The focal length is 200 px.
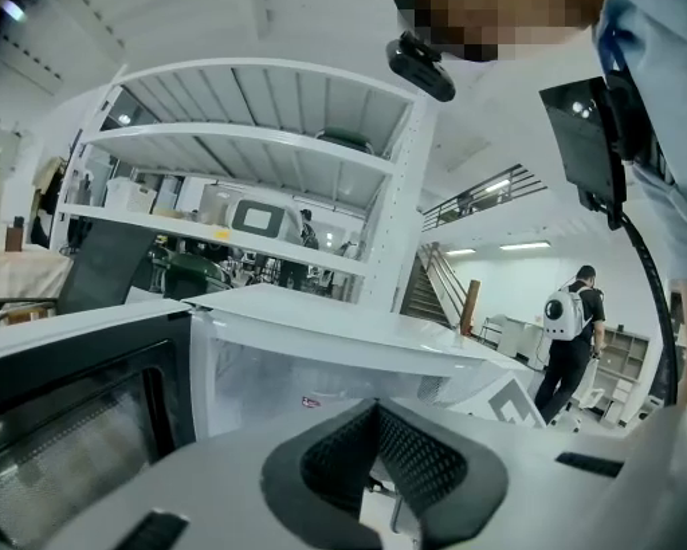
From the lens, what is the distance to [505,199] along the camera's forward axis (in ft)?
9.903

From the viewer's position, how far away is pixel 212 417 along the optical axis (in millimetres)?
188

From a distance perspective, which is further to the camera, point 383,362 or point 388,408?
point 383,362

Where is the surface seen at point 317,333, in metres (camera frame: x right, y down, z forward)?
(-0.026, 0.055, 0.189)

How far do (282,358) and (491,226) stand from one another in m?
4.585

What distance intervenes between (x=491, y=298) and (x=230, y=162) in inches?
194.74

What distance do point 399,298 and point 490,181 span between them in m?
3.340

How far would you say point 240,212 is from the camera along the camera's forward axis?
34.33 inches

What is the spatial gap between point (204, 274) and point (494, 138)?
2438 mm

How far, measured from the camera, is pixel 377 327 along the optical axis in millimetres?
265

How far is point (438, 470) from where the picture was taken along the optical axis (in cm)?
4.8

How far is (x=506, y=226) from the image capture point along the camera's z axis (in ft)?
10.550

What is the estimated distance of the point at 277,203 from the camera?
87.6 centimetres

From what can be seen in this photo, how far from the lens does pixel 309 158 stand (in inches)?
34.12

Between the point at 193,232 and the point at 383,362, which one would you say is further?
the point at 193,232

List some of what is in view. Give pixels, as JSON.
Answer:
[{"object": "dark door", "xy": [66, 416]}, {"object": "backpack", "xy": [569, 319]}]

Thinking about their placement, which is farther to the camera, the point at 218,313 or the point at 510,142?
the point at 510,142

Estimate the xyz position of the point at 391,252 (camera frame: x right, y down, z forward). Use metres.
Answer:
(0.283, -0.137, 1.194)
